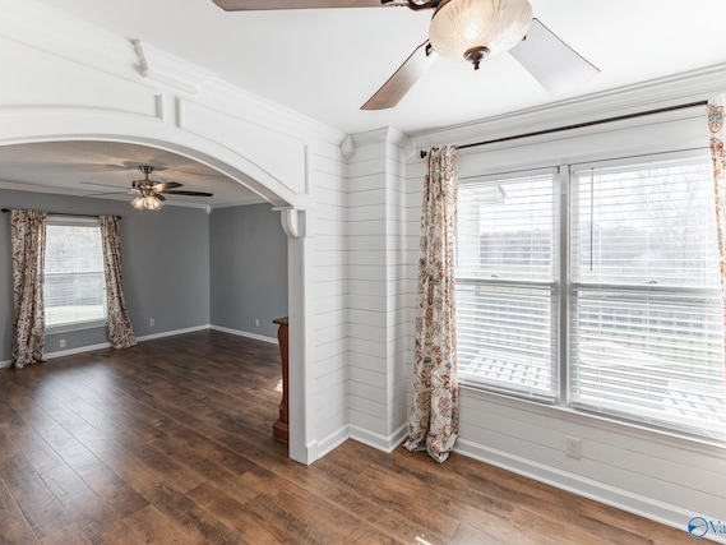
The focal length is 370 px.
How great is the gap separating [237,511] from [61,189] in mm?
5556

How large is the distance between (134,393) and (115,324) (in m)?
2.47

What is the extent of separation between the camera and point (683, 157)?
6.98ft

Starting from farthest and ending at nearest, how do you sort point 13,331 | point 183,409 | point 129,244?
point 129,244 → point 13,331 → point 183,409

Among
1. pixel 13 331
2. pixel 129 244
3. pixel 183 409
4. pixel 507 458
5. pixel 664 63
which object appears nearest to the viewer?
pixel 664 63

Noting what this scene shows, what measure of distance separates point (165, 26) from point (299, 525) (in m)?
2.63

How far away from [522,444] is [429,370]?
0.82 meters

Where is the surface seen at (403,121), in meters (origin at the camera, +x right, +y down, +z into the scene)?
(0.30, -1.11, 2.69)

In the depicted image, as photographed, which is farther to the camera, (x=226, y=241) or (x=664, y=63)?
(x=226, y=241)

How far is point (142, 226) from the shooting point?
6.38 metres

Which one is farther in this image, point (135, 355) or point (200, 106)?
point (135, 355)

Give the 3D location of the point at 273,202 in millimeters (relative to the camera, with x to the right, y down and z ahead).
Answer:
(-644, -504, 2617)

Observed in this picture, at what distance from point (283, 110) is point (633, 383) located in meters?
2.84

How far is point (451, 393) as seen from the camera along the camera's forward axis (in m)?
2.82

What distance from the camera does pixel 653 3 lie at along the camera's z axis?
145 centimetres

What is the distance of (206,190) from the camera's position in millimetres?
5675

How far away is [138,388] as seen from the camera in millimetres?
4254

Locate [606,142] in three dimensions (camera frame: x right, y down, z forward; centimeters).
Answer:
(153, -82, 231)

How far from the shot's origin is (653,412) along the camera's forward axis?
224 cm

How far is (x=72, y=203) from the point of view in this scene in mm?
5616

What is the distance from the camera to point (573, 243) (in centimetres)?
246

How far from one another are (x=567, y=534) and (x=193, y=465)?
2505 mm
